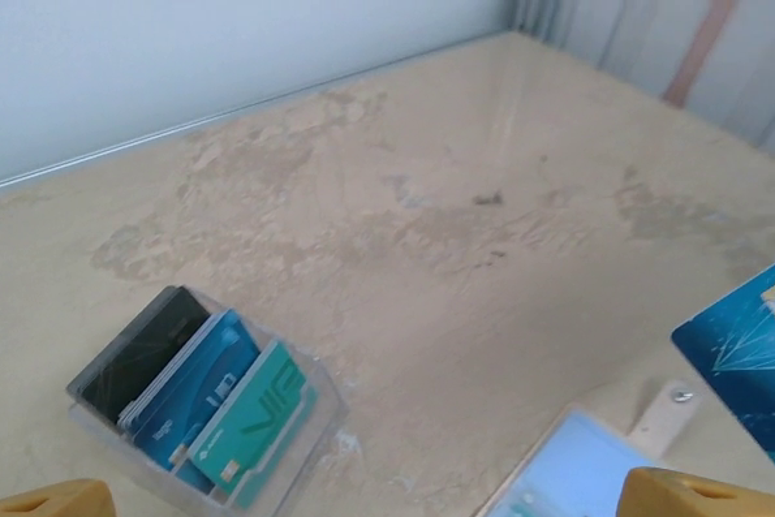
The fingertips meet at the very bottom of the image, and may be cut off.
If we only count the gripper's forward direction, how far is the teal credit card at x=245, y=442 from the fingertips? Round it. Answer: 6 inches
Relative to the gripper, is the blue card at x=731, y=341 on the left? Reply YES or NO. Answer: NO
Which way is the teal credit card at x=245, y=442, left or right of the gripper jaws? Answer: left
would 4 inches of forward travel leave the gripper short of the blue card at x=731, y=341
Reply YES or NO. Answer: NO
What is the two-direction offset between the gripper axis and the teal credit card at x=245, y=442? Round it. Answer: left by 3 inches / down by 5 inches
